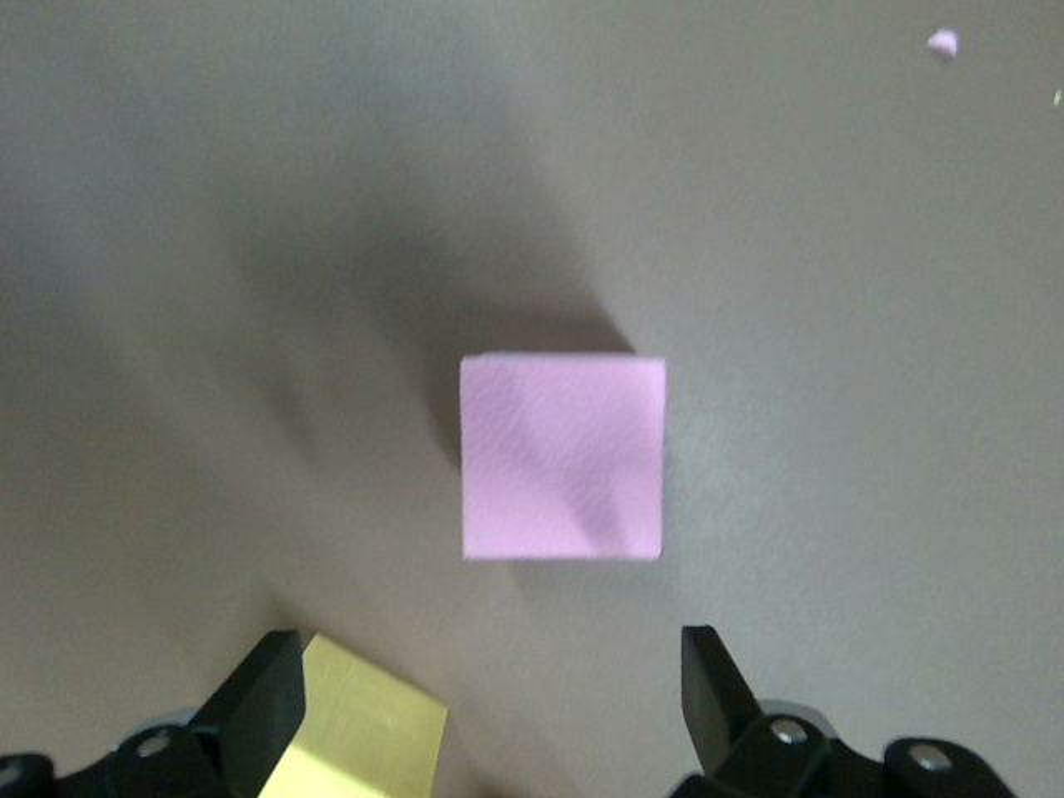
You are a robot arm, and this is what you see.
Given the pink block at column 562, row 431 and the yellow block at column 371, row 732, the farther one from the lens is the yellow block.
